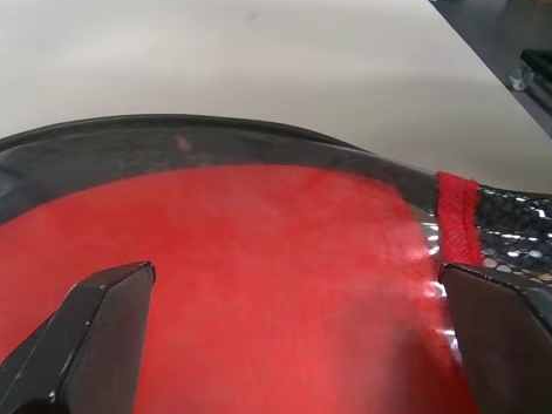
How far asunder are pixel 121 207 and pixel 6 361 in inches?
3.05

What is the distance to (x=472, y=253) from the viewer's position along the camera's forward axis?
0.429 ft

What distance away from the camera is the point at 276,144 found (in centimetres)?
16.6

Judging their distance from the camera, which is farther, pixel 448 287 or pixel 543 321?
pixel 448 287

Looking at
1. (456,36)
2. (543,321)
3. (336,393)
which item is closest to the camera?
(543,321)

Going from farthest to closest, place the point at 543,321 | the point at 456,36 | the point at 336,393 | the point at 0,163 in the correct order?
the point at 456,36 > the point at 0,163 > the point at 336,393 > the point at 543,321

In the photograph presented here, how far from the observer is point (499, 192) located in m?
0.142

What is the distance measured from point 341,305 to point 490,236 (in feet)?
0.176

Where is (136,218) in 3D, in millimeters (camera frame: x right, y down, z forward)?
(-40, 3, 131)

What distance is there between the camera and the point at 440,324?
0.111 m

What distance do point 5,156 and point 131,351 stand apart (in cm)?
9.2

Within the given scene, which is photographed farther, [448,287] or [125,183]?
[125,183]

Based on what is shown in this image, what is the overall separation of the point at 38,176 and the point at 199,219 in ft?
0.174

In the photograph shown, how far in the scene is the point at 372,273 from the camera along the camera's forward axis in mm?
121

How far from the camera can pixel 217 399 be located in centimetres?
9.5

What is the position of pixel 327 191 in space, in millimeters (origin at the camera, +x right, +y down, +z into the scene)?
(15, -4, 143)

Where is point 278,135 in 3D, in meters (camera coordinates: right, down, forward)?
(0.001, -0.025, 0.169)

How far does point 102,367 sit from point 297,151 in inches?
4.38

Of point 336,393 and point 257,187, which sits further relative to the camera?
point 257,187

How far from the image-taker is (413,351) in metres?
0.108

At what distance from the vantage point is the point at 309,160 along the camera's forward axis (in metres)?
0.160

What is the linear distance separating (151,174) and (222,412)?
80 mm

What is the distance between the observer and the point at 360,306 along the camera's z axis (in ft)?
0.374
